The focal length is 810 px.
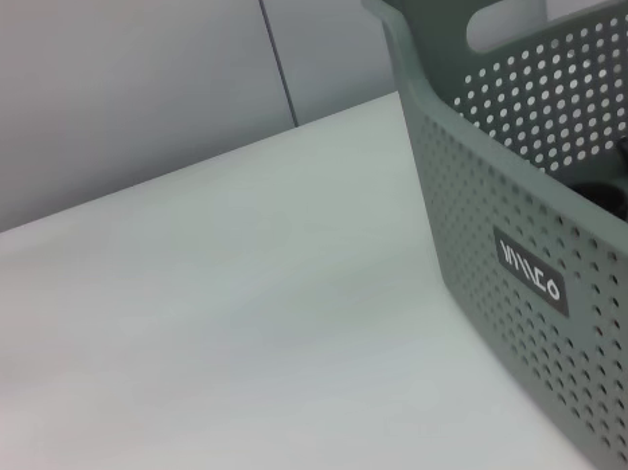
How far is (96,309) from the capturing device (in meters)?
0.605

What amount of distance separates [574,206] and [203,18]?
52.8 cm

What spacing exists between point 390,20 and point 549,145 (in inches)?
7.35

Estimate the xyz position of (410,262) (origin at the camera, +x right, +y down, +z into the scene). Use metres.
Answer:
(0.066, 0.019, 0.556)

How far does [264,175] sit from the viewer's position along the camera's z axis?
71.8 cm

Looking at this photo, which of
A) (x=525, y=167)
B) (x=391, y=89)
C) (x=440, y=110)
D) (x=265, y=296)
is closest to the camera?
(x=525, y=167)

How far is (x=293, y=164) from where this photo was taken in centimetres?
72.1

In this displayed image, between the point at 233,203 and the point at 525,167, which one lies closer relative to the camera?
the point at 525,167

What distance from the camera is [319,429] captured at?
0.448 meters

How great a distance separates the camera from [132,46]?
0.737 meters

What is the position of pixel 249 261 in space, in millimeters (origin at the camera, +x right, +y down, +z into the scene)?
(-48, 20, 609)

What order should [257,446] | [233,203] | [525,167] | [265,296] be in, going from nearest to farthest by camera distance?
1. [525,167]
2. [257,446]
3. [265,296]
4. [233,203]

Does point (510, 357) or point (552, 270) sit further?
point (510, 357)

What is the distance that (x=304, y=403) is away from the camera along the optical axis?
0.468m

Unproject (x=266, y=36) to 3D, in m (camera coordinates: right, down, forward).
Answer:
(-0.044, -0.187, 0.768)

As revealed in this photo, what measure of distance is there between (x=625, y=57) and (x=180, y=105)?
41.4 cm

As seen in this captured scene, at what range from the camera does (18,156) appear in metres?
0.756

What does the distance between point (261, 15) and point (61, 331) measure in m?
0.345

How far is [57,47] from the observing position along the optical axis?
2.357 ft

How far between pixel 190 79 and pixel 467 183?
0.445 meters

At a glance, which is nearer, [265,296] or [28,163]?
[265,296]

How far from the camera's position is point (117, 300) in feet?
2.001

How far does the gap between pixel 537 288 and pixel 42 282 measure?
439mm
